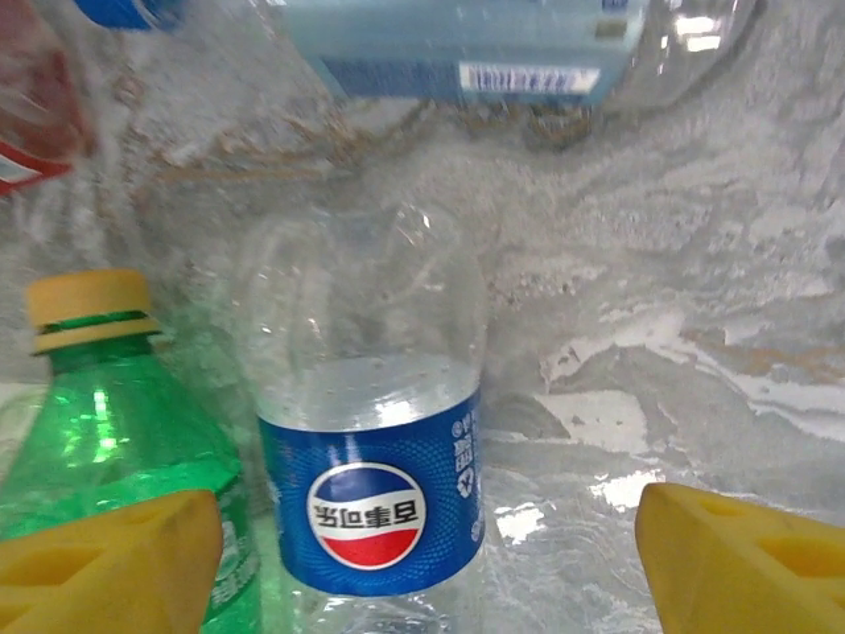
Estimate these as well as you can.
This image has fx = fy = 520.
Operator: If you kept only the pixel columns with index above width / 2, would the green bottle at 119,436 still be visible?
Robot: no
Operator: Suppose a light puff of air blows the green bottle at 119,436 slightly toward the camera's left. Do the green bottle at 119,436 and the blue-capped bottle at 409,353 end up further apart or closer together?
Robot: further apart
